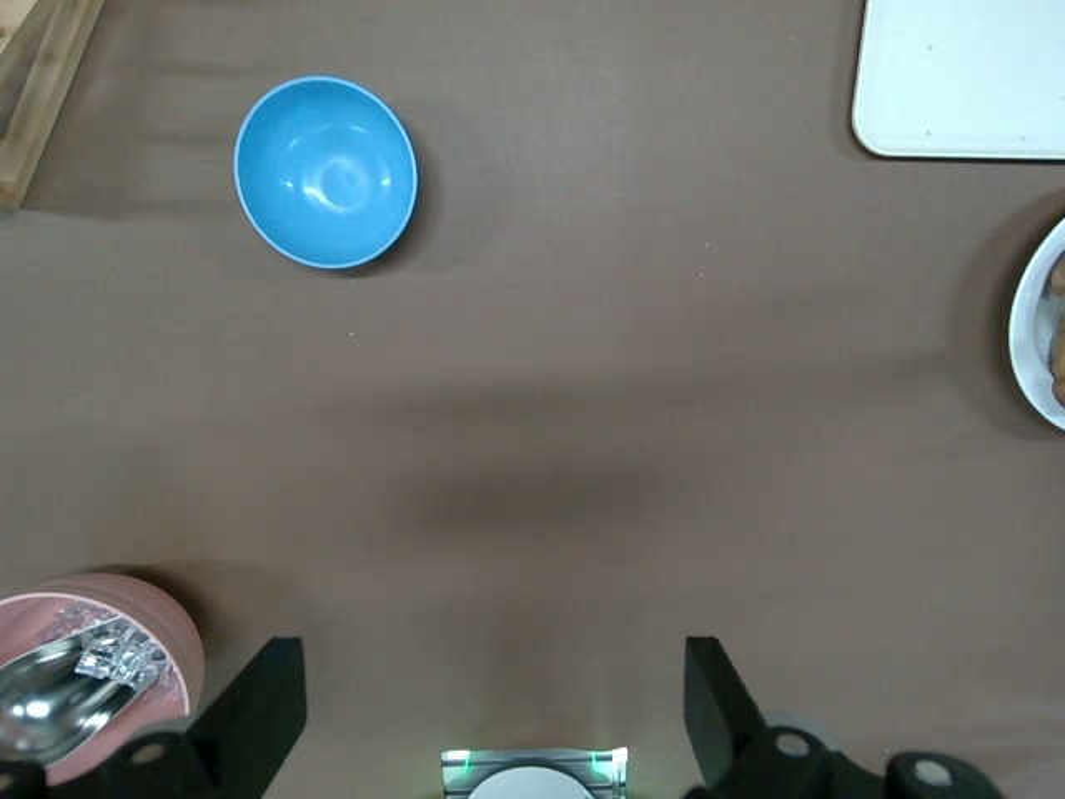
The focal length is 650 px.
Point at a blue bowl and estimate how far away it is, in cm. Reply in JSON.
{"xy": [325, 172], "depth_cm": 50.7}
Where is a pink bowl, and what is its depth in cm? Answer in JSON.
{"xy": [100, 665], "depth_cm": 58.1}
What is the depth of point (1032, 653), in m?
0.639
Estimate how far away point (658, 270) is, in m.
0.541
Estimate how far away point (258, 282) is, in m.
0.539
